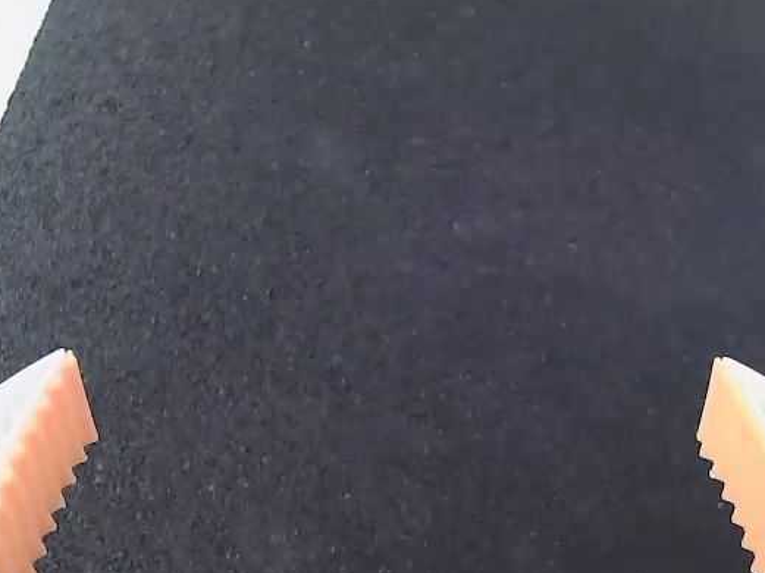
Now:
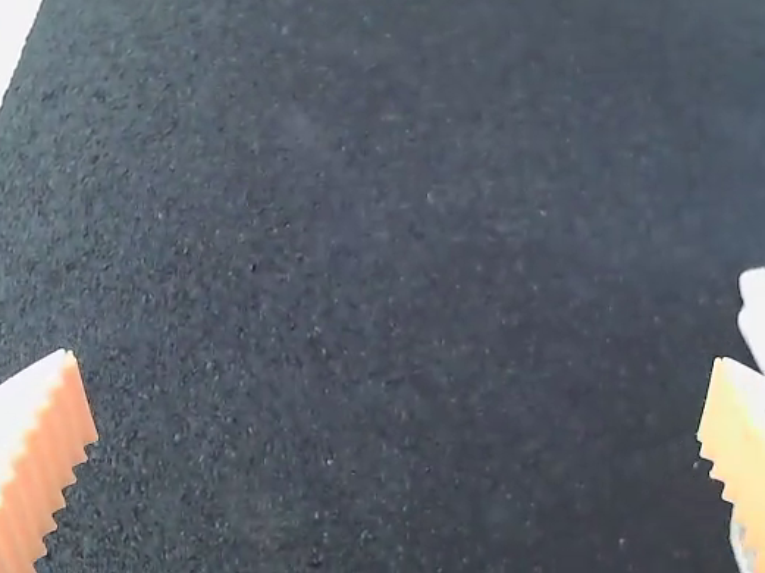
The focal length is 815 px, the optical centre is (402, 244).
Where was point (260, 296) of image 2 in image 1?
[277, 322]
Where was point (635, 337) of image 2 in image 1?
[662, 375]
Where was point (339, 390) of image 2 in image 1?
[359, 424]
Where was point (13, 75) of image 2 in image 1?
[19, 79]
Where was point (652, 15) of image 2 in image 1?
[680, 44]
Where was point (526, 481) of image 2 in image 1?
[550, 522]
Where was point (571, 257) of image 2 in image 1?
[600, 292]
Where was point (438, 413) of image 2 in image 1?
[461, 451]
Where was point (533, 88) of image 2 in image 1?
[562, 115]
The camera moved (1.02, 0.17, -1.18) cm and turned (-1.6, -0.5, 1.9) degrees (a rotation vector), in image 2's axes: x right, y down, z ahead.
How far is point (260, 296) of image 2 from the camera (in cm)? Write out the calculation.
Match in image 1: (277, 322)
Lens distortion: small
With the camera's turn undone = (277, 322) rotated by (1.6, 0.5, -1.9) degrees = (287, 303)
Parallax in x = 287 − 260 = 27 px
Pixels from centre = 287 − 402 = -115 px
Depth = (focal length × move right − pixels from centre × move ahead) ÷ parallax = (815 × 1.02 − (-115) × (-1.18)) ÷ 27 = (831.3 − 135.7) ÷ 27 = 695.6 ÷ 27 = 25.8 cm
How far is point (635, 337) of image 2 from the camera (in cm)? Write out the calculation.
Match in image 1: (662, 375)
Lens distortion: too large to triangulate
Depth by eye ≈ 26.7 cm
